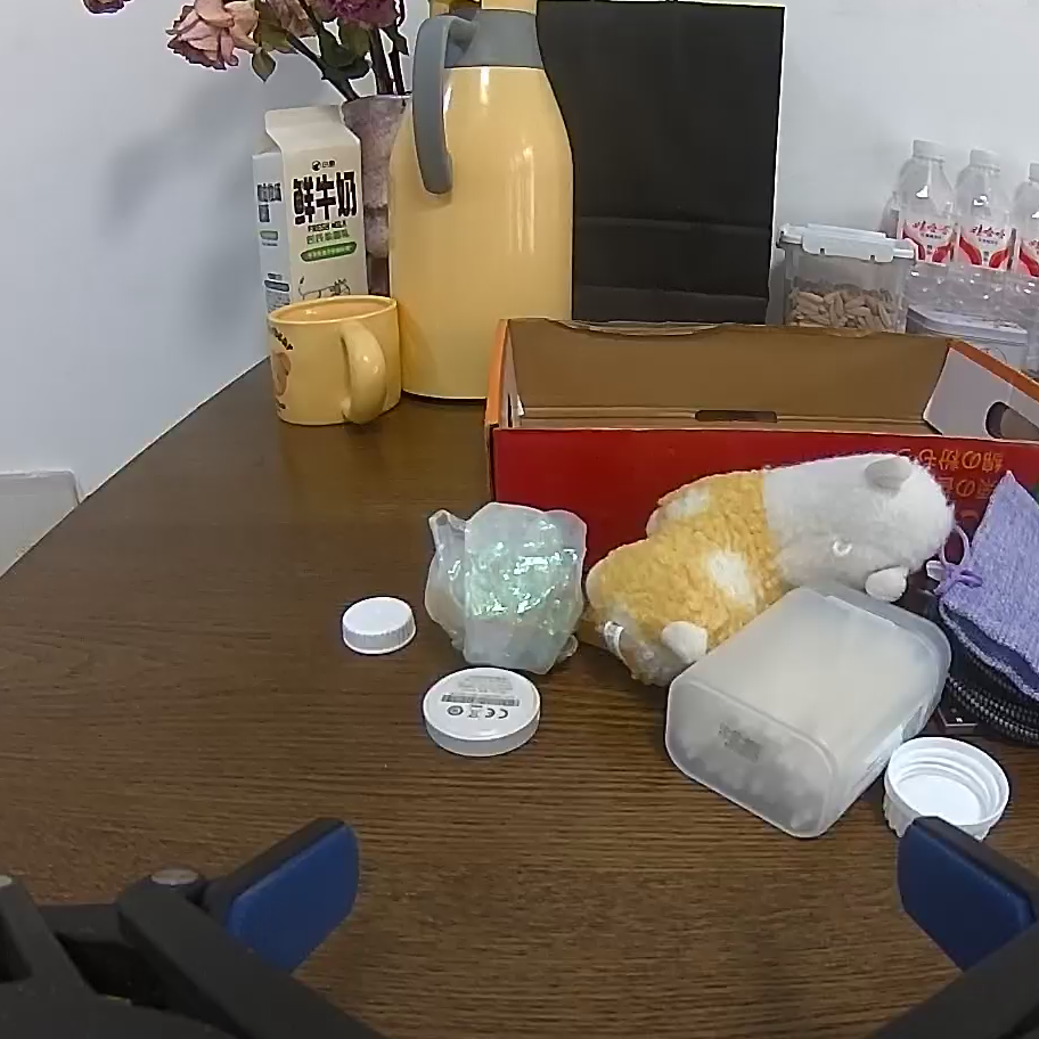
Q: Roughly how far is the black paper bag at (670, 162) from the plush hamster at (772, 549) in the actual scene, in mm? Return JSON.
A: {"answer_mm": 488}
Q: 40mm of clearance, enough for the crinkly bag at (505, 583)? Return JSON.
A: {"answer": false}
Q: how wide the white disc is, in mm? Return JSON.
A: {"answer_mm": 41}
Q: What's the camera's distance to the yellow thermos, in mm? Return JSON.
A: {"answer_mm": 527}
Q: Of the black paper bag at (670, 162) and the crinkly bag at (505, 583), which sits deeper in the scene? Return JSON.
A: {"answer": "black paper bag"}
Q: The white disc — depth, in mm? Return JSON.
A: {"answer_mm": 285}
